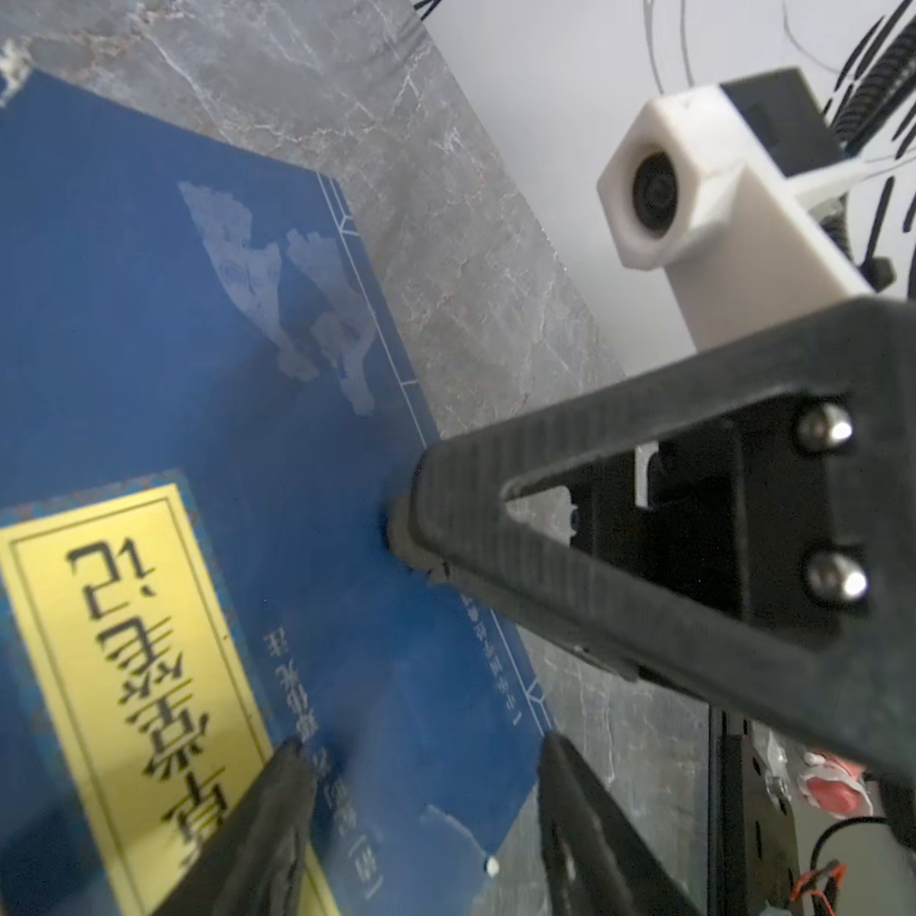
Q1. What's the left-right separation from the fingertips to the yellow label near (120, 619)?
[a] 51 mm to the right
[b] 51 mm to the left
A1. b

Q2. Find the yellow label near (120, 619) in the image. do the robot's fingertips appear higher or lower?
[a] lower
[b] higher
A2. a

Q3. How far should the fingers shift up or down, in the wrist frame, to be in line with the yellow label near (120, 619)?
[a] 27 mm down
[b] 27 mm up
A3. b

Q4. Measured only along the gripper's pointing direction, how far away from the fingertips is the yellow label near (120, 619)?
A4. 6 mm

